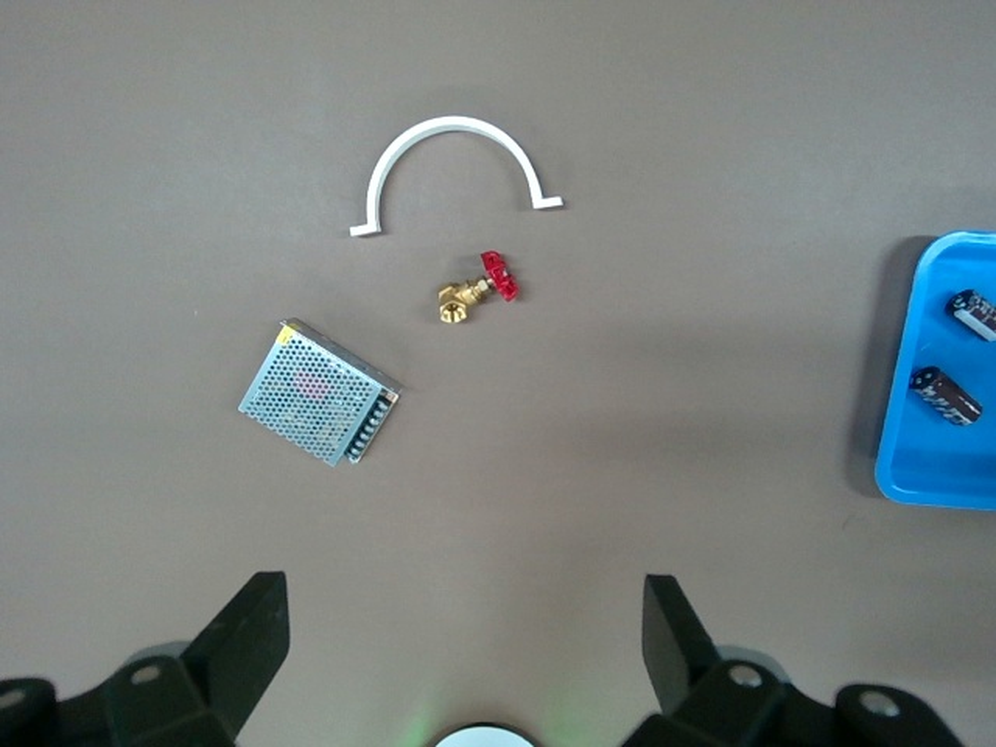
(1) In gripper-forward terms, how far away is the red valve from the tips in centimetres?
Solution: 39.7 centimetres
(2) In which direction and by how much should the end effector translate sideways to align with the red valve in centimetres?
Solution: right: 1.0 centimetres
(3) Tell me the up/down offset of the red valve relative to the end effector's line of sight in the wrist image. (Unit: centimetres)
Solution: up: 12.0 centimetres
